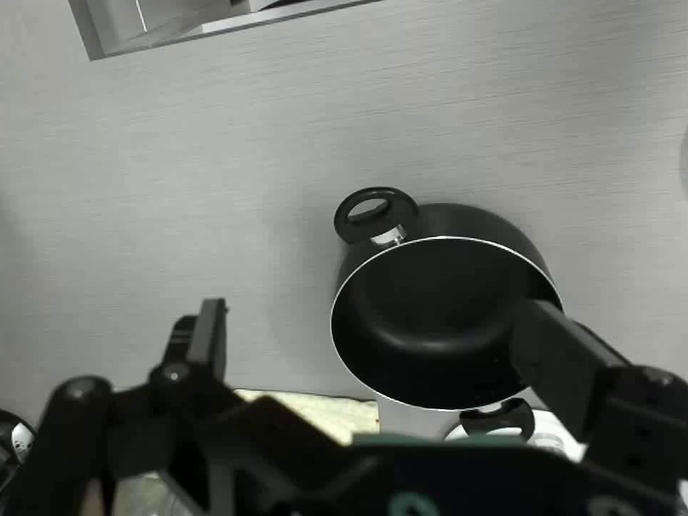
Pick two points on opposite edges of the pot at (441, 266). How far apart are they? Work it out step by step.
True size ≈ 25.6 cm
Opposite edges: (412, 405), (461, 205)
Apparent size = √((461 - 412)² + (405 - 205)²) = 206 px
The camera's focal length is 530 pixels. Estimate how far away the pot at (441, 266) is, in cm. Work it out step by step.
Distance = focal length × true size / apparent size = 530 × 25.6 / 206 = 65.9 cm
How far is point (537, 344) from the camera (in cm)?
14.8
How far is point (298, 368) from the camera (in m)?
0.812
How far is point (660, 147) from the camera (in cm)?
53.7
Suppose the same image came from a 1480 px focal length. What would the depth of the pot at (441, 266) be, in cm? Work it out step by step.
Distance = focal length × true size / apparent size = 1480 × 25.6 / 206 = 183.9 cm
